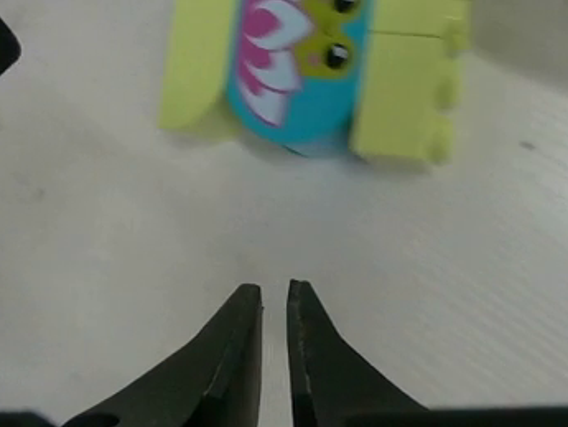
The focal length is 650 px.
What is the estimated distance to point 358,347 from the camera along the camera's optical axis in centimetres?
19.6

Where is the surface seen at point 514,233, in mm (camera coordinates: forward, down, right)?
(185, 6, 66)

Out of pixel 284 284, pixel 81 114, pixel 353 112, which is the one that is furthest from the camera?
pixel 81 114

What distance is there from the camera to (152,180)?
21.8 centimetres

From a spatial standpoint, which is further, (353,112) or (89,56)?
(89,56)

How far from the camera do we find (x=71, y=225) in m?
0.226

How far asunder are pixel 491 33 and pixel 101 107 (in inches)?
5.10

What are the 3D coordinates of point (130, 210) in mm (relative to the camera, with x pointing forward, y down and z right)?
(220, -1, -51)

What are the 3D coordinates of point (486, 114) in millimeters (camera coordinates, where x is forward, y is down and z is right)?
(188, -29, 59)

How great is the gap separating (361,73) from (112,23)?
0.334 ft

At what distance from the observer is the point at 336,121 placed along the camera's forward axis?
16.9 cm

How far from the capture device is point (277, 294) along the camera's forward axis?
0.670ft

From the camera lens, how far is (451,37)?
0.548ft

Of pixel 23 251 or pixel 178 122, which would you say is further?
pixel 23 251

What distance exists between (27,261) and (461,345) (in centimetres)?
15.0

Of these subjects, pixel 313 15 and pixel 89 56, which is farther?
pixel 89 56

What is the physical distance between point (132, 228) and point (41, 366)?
5.9cm

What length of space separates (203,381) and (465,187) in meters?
0.122

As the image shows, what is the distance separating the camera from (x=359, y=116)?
167mm

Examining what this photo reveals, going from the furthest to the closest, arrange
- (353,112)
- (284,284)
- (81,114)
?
(81,114), (284,284), (353,112)

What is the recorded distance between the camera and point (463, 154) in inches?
7.47

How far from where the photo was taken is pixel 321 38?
0.171m

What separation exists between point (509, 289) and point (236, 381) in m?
0.108
